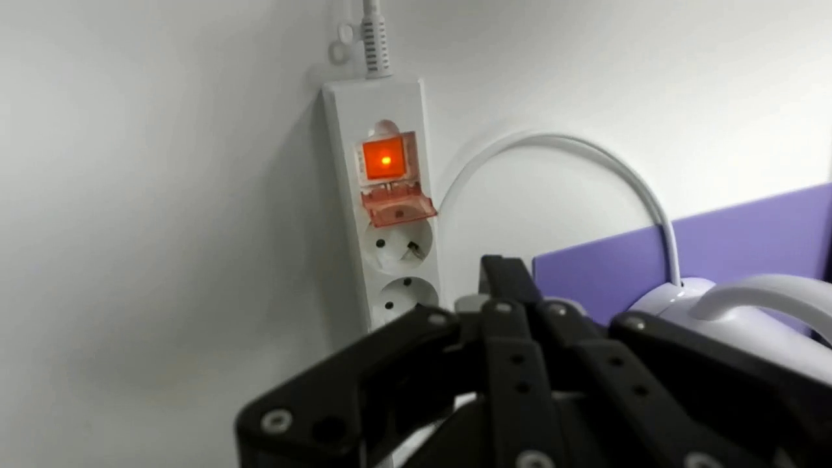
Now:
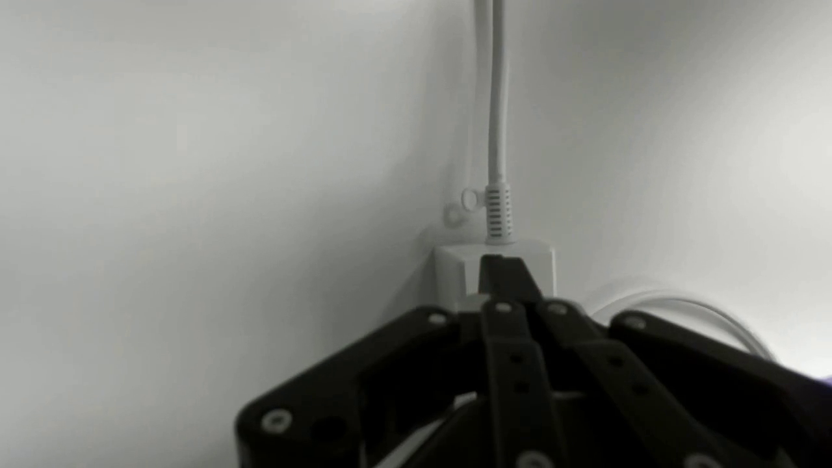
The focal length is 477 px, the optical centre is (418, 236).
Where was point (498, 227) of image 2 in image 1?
[374, 61]
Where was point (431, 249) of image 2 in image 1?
[319, 88]
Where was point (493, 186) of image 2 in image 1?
[367, 18]
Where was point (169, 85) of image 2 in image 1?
out of view
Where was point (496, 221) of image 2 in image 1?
[372, 54]
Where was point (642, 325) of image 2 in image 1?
on the gripper
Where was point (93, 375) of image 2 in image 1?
[10, 202]
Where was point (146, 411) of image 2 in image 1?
[66, 234]
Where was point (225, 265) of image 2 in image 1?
[116, 99]
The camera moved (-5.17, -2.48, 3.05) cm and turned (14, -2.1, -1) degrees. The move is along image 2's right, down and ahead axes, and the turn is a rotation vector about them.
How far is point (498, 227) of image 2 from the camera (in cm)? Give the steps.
Same point in image 1: (374, 61)
Lens distortion: small
Corrected for the turn = (374, 61) rotated by (-14, 2.1, 1) degrees = (396, 184)
Disparity in x = 396 - 498 = -102 px
Pixels from centre = 396 - 418 = -22 px
Depth = (focal length · move right - pixels from centre · move ahead) / disparity = (477 · (-5.17) - (-22) · 3.05) / (-102) = (-2466.09 - (-67.1)) / (-102) = -2398.99 / (-102) = 23.5 cm
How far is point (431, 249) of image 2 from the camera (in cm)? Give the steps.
Same point in image 1: (319, 88)
Lens distortion: small
Corrected for the turn = (319, 88) rotated by (-14, 2.1, 1) degrees = (343, 208)
Disparity in x = 343 - 431 = -88 px
Pixels from centre = 343 - 418 = -75 px
Depth = (focal length · move right - pixels from centre · move ahead) / disparity = (477 · (-5.17) - (-75) · 3.05) / (-88) = (-2466.09 - (-228.75)) / (-88) = -2237.34 / (-88) = 25.4 cm
